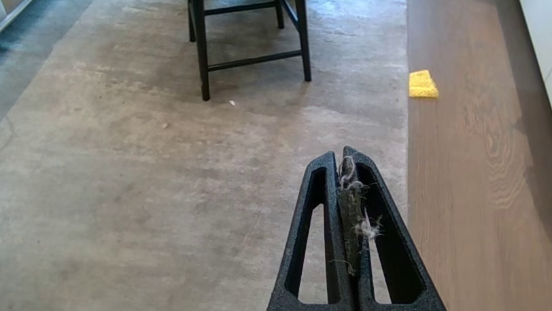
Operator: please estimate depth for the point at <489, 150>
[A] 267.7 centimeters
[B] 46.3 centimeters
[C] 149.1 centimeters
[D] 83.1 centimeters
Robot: [C]
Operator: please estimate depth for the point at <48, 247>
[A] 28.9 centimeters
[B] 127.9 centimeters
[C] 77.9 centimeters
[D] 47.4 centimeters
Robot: [B]
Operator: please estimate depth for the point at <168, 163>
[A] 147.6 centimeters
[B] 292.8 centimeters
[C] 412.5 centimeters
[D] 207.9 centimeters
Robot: [A]
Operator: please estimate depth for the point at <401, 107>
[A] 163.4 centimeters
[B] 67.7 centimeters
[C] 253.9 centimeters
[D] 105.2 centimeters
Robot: [A]
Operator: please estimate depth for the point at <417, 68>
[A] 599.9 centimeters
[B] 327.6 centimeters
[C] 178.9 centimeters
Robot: [C]
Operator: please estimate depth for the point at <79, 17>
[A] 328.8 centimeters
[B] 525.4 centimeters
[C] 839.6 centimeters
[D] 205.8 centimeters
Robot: [D]
